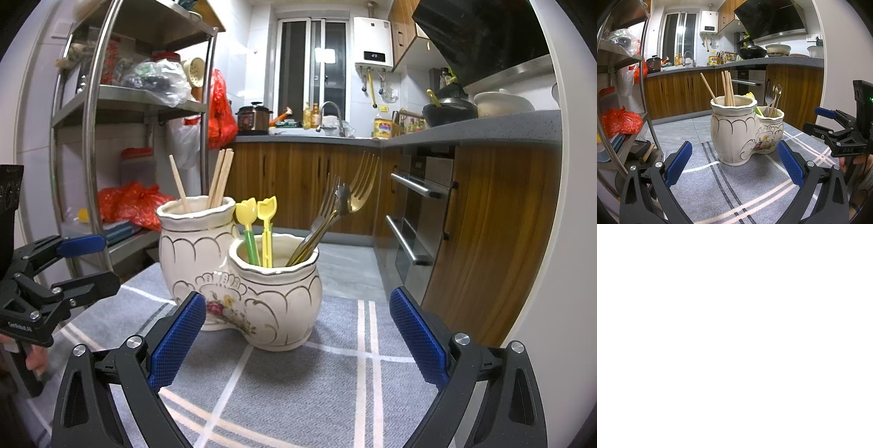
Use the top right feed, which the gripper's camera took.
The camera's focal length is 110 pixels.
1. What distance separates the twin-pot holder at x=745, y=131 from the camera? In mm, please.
170 mm.
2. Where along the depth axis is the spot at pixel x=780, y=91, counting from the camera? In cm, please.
25.9 cm.
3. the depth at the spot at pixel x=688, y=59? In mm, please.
1641 mm.
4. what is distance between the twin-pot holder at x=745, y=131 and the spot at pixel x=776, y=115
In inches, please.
4.7 in.
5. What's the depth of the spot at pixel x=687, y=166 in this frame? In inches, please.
7.7 in.
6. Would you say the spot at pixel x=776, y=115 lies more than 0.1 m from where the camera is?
Yes.
